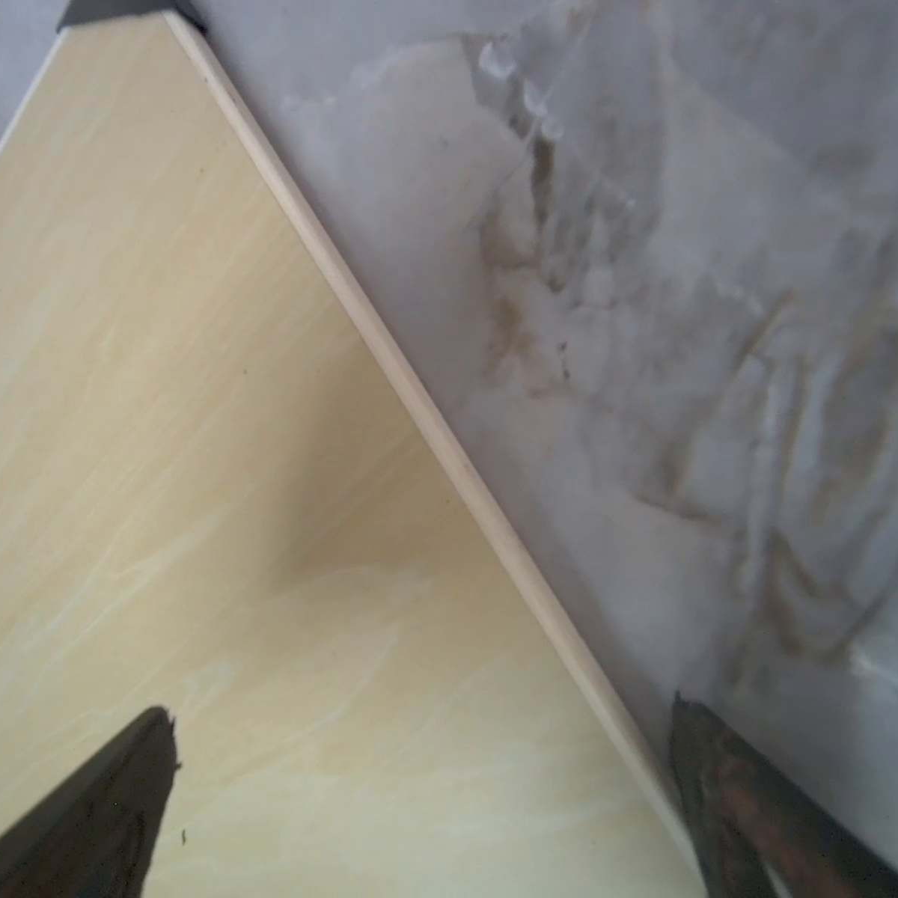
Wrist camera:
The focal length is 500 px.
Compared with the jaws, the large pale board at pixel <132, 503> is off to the left.
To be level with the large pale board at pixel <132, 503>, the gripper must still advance 60 millimeters.
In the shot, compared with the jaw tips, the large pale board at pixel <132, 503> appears higher.
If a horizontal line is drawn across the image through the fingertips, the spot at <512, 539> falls above it.
